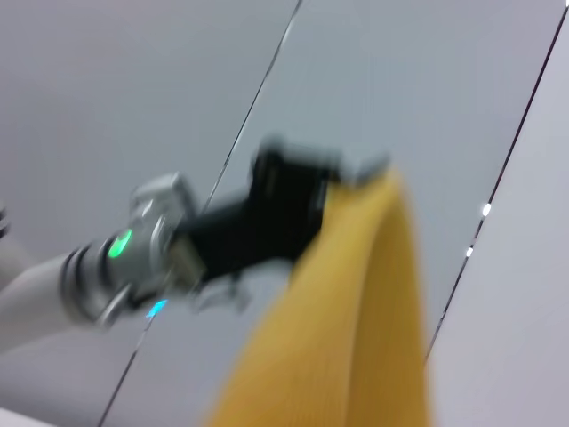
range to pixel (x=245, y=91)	72.8 centimeters
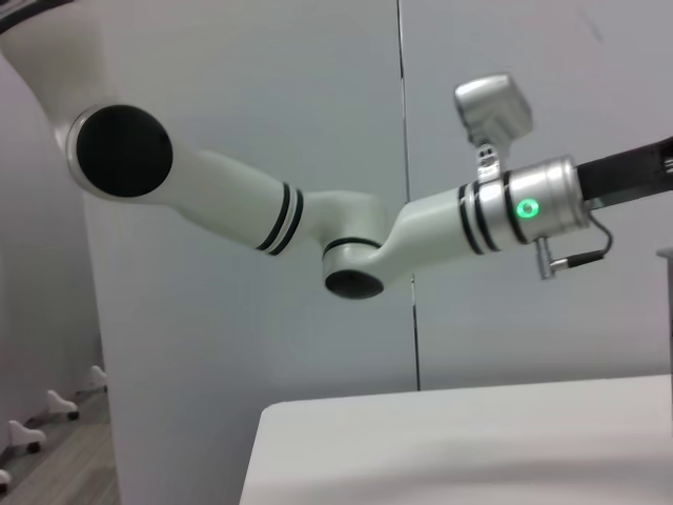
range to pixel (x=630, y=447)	65.0 centimeters
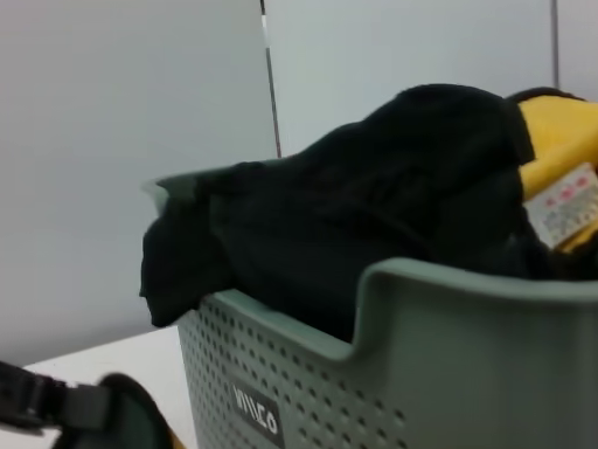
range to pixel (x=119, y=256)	77.7 centimeters
